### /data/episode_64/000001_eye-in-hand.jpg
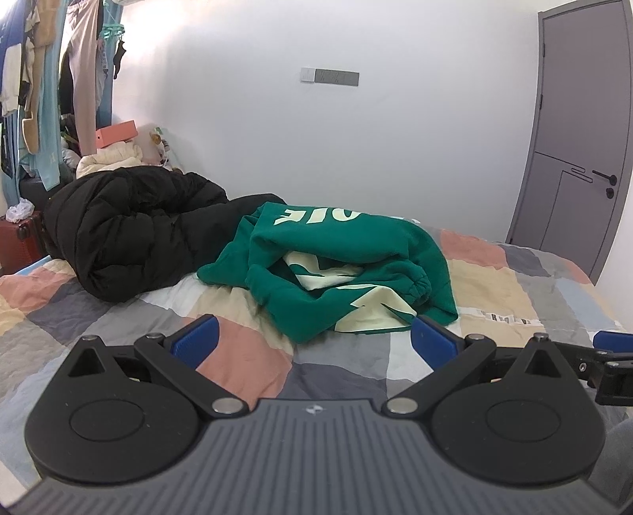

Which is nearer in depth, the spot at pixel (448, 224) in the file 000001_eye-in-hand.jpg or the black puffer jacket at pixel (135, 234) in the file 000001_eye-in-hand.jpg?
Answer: The black puffer jacket at pixel (135, 234) in the file 000001_eye-in-hand.jpg.
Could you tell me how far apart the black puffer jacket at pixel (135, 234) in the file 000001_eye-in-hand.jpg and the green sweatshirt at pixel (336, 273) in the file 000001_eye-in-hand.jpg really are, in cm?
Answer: 41 centimetres.
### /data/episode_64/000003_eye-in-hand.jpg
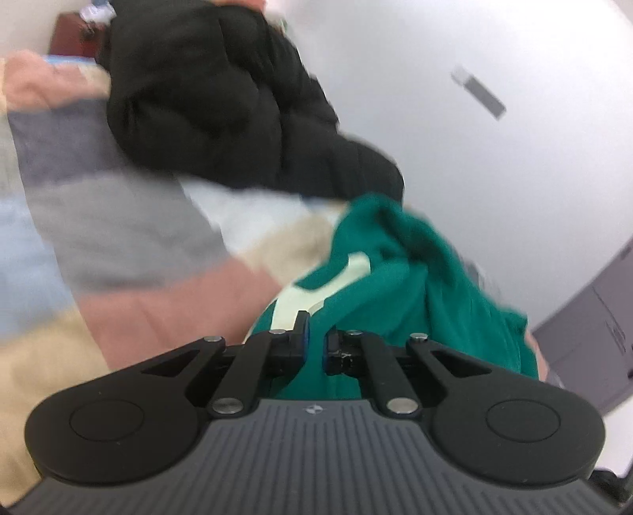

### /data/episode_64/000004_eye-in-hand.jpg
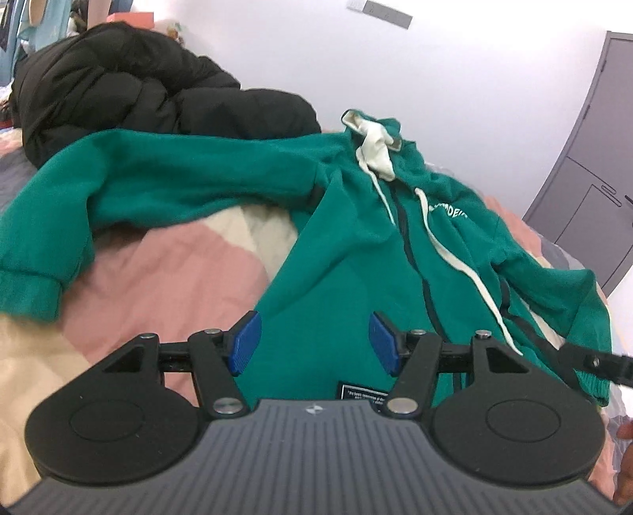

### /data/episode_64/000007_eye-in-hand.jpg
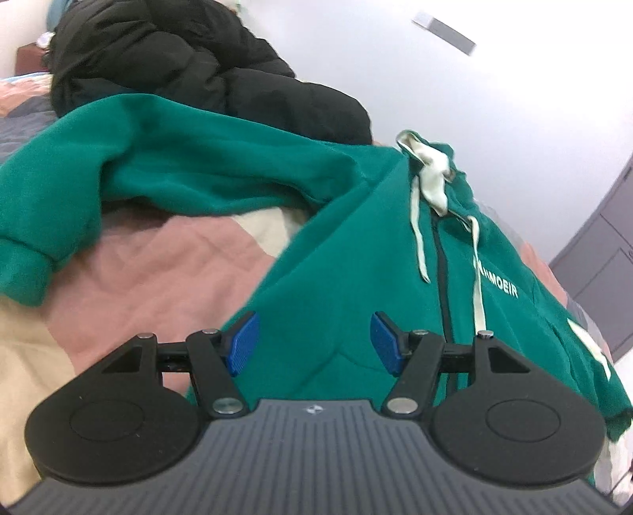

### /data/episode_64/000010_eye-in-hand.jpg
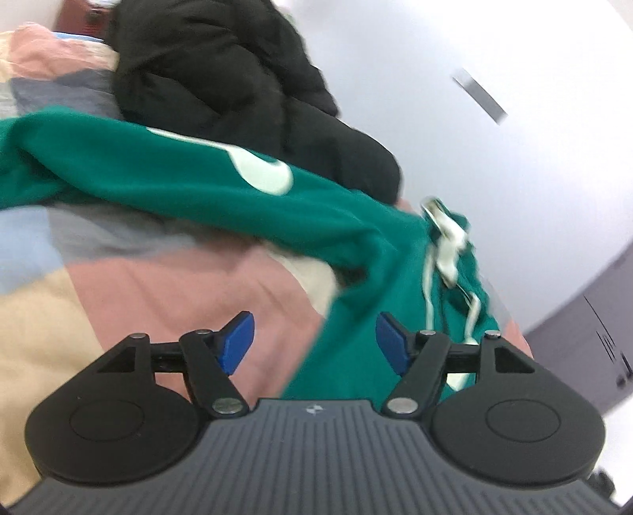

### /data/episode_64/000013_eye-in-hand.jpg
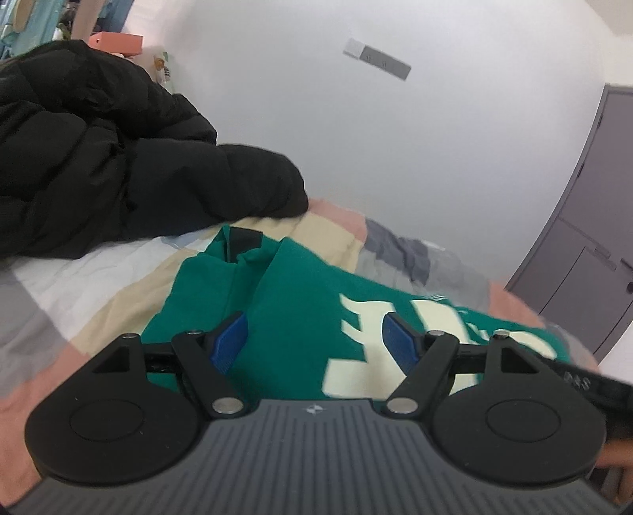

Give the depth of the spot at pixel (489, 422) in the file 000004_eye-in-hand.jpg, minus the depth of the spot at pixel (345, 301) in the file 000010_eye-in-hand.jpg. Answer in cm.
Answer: -26 centimetres.
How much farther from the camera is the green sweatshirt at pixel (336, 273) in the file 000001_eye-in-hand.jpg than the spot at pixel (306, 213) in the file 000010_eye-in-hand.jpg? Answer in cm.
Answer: 25 centimetres.
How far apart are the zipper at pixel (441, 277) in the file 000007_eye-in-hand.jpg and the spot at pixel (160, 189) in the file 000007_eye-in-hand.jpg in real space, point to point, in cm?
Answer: 33 centimetres.
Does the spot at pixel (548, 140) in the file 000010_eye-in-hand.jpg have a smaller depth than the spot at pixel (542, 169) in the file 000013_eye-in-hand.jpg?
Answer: Yes.
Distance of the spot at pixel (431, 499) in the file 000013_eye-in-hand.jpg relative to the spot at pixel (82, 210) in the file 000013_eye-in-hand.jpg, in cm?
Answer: 36 centimetres.
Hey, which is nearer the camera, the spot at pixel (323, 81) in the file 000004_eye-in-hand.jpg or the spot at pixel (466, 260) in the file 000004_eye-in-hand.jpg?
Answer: The spot at pixel (466, 260) in the file 000004_eye-in-hand.jpg.
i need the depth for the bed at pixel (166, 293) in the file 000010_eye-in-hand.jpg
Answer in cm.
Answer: 20 centimetres.
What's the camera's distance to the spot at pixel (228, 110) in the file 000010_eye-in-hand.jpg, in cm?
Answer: 31 centimetres.
